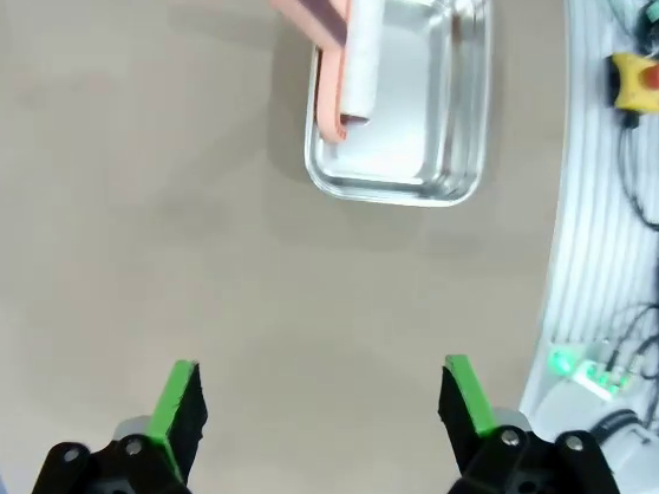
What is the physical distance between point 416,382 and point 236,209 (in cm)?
22.7

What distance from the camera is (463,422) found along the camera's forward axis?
110 millimetres

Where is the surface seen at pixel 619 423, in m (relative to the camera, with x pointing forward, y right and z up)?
(0.450, 0.393, -0.236)

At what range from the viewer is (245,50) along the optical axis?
31.1cm

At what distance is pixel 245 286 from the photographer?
0.348m

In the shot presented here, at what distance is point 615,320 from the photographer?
1.910 ft

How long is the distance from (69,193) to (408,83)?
29.7 cm

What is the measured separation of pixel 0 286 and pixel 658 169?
884 mm

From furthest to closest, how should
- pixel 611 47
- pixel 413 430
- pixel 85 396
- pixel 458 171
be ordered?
pixel 611 47 → pixel 413 430 → pixel 85 396 → pixel 458 171

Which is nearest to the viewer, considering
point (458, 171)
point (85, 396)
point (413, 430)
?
point (458, 171)

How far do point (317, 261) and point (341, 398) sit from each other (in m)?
0.133

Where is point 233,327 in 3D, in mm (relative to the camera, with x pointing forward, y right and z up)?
(353, -81, -69)

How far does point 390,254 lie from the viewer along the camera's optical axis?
1.174 feet

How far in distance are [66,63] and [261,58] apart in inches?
6.67

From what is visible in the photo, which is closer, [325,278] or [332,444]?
[325,278]

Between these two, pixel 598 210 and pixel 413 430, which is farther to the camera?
pixel 598 210

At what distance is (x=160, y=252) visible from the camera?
33.3cm

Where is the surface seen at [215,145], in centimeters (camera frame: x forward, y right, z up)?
(32.3, -8.9, 8.0)

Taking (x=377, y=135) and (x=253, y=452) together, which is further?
(x=253, y=452)

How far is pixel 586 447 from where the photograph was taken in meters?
0.086

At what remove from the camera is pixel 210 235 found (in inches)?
13.22

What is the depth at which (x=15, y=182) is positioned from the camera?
0.998ft

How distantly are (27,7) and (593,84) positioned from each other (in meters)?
0.690
